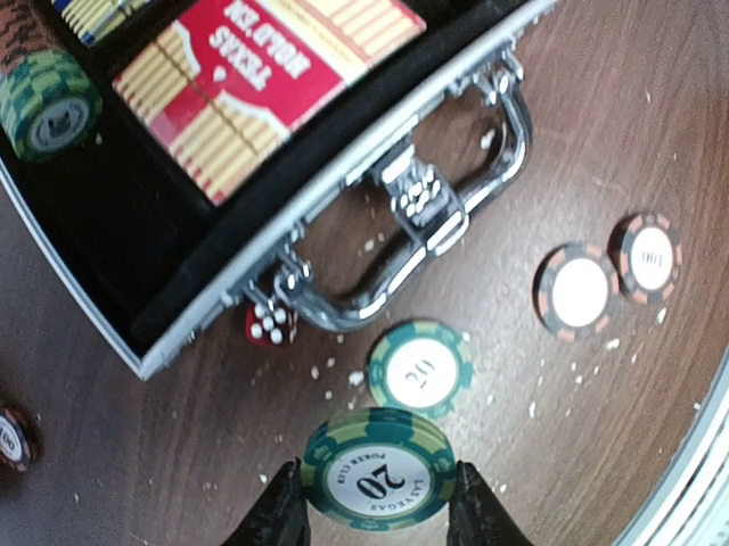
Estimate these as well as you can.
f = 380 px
Query: Depth to point (330, 313), please. Answer in cm. Format: JSON
Result: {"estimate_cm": 12.3}
Query: I'd like the distance from the camera to point (558, 321). Answer in cm. Format: JSON
Result: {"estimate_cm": 14.1}
Query: What is the distance between the camera and point (543, 191) (cm)? Format: JSON
Result: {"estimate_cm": 13.9}
